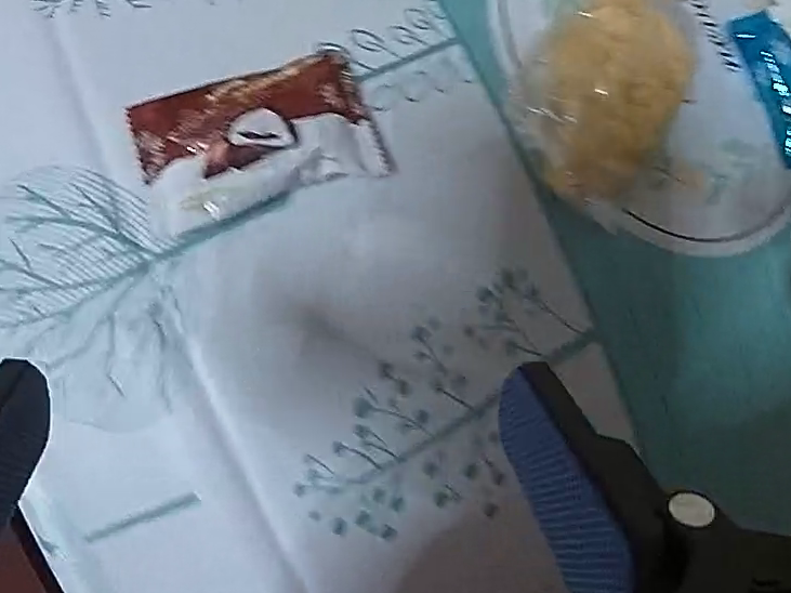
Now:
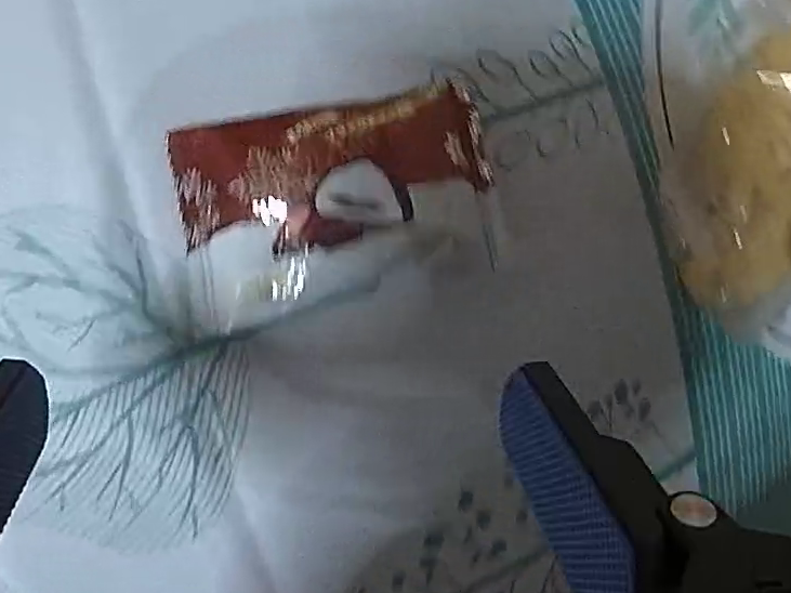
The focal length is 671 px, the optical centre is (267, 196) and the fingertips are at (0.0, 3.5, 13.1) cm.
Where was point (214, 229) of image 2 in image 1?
[162, 167]
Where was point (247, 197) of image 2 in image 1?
[182, 142]
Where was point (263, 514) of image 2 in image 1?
[220, 389]
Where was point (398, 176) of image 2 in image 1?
[286, 115]
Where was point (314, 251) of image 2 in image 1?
[232, 172]
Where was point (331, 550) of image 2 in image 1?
[277, 419]
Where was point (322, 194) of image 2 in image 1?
[233, 132]
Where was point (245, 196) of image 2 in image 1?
[181, 141]
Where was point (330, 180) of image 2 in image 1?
[238, 122]
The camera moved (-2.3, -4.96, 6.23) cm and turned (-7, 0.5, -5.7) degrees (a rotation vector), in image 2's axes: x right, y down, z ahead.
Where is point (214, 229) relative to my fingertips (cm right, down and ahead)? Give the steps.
Match in image 1: (162, 167)
Lens distortion: small
With the camera's turn undone = (162, 167) rotated by (7, -0.5, 5.7) degrees = (162, 73)
Shift in y = 73 - 229 = -156 px
Pixels from centre = 73 - 196 = -123 px
Depth = (focal length * move down - pixels from centre * move ahead) / shift = (671 * (-4.96) - (-123) * 6.23) / (-156) = (-3328.16 - (-766.29)) / (-156) = -2561.87 / (-156) = 16.4 cm
Right of the camera = (x - centre x) * depth / focal length = (214 - 267) * 16.4 / 671 = -1.3 cm
Down from the camera = (y - centre y) * depth / focal length = (229 - 196) * 16.4 / 671 = 0.8 cm
Offset = (right, down, depth) - fingertips = (-1.3, 0.8, 16.4) - (0.0, 3.5, 13.1) = (-1.3, -2.7, 3.3) cm
Between the fingers? no
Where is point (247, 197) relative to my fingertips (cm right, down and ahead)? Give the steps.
Match in image 1: (182, 142)
Lens distortion: small
With the camera's turn undone = (182, 142) rotated by (7, -0.5, 5.7) degrees = (184, 50)
Shift in y = 50 - 197 = -147 px
Pixels from centre = 50 - 196 = -146 px
Depth = (focal length * move down - pixels from centre * move ahead) / shift = (671 * (-4.96) - (-146) * 6.23) / (-147) = (-3328.16 - (-909.58)) / (-147) = -2418.58 / (-147) = 16.5 cm
Right of the camera = (x - centre x) * depth / focal length = (247 - 267) * 16.5 / 671 = -0.5 cm
Down from the camera = (y - centre y) * depth / focal length = (197 - 196) * 16.5 / 671 = 0.0 cm
Offset = (right, down, depth) - fingertips = (-0.5, 0.0, 16.5) - (0.0, 3.5, 13.1) = (-0.5, -3.5, 3.4) cm
Between the fingers? no
